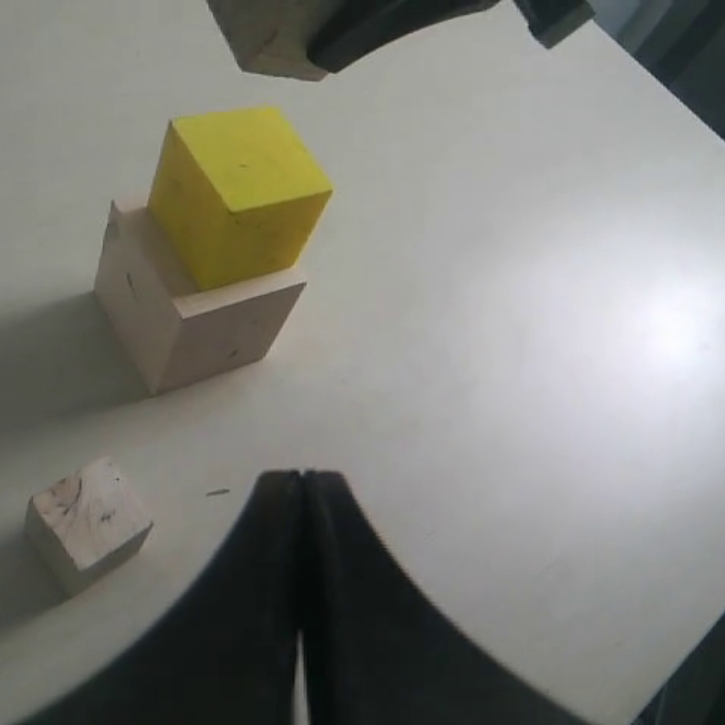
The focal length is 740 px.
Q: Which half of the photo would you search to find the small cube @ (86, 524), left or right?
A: Left
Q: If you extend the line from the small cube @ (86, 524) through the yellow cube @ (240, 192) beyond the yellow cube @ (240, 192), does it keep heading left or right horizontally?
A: Right
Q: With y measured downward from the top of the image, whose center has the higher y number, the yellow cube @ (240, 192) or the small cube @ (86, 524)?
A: The small cube
